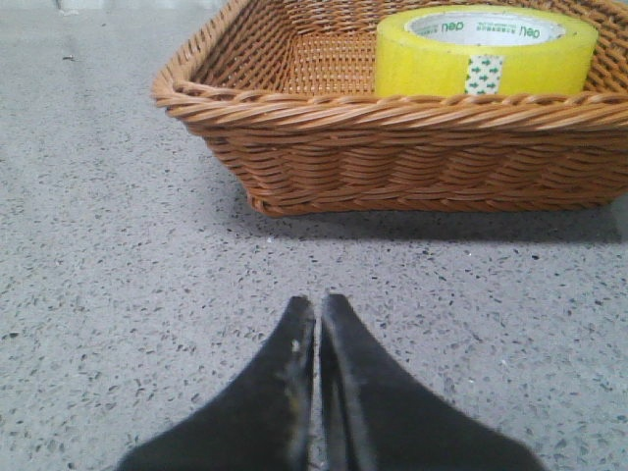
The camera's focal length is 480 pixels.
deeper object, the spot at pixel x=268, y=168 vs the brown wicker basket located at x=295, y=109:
The spot at pixel x=268, y=168
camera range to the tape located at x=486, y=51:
21.9 centimeters
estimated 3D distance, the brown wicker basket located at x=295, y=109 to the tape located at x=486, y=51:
10.4 centimeters
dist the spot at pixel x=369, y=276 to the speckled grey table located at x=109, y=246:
11.6 centimeters
